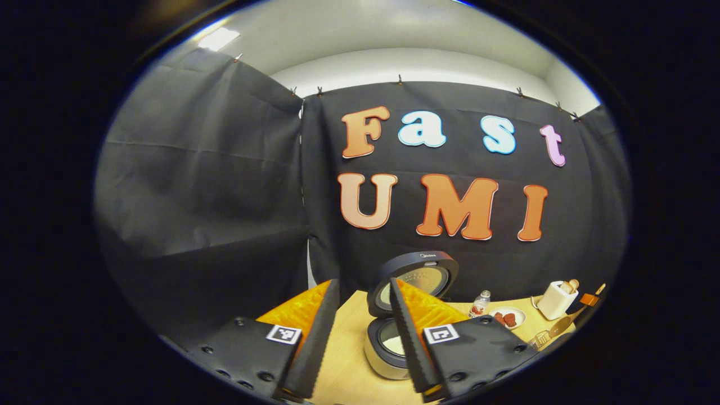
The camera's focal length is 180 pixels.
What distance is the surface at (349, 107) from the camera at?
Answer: around 91.0 cm
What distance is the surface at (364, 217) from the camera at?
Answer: around 90.0 cm
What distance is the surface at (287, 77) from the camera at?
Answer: around 96.5 cm
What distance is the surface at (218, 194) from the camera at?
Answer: around 52.9 cm
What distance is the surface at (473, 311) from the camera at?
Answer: around 44.8 cm
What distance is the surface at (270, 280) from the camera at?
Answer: around 74.3 cm
